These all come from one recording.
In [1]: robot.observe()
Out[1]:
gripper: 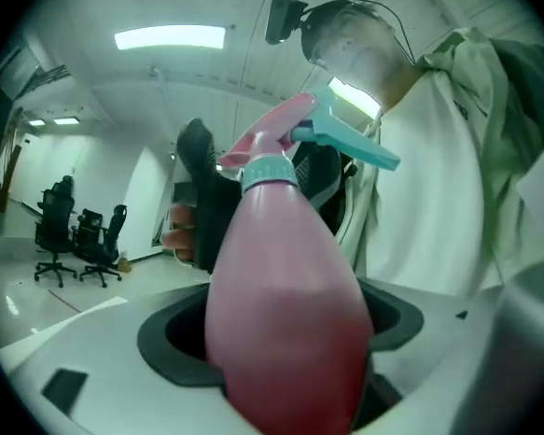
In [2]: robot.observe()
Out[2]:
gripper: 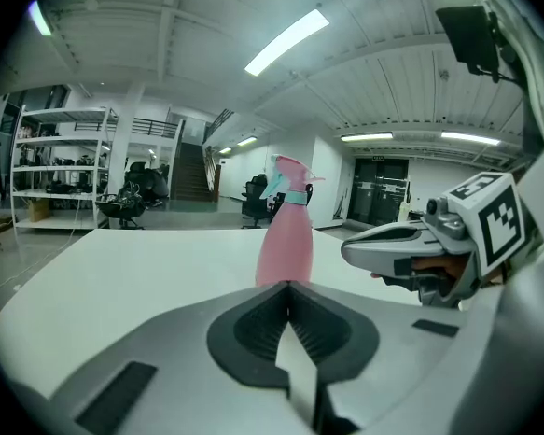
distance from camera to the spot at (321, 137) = 3.1 m
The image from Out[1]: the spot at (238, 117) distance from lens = 1.9 m
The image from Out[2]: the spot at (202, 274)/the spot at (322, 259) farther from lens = The spot at (322, 259)
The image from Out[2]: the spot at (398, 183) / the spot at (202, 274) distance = 5.4 m
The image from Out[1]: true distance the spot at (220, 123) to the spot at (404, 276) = 2.8 m
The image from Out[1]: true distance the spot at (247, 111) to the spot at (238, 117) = 0.2 m
